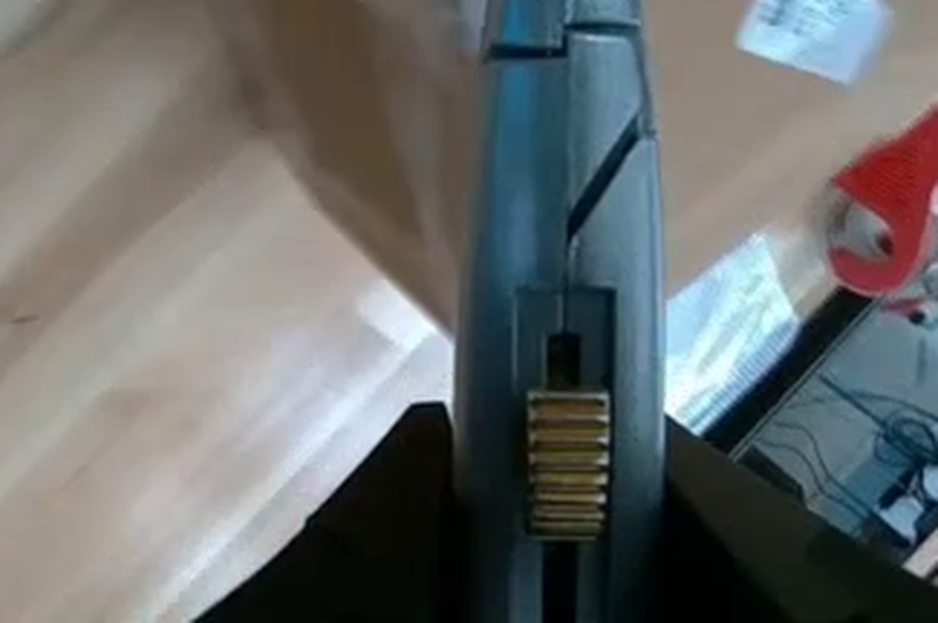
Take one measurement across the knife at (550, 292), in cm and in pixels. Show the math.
Real span ≈ 1.7 cm
Endpoints: (463, 292), (659, 292)
Span in pixels = 659 - 463 = 196 px
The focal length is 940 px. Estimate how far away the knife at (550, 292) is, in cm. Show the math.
Depth = focal length * real span / span in pixels = 940 * 1.7 / 196 = 8.2 cm
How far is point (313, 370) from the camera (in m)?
0.276
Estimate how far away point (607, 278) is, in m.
0.078
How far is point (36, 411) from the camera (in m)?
0.219
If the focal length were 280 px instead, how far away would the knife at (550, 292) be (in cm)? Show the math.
Depth = focal length * real span / span in pixels = 280 * 1.7 / 196 = 2.4 cm
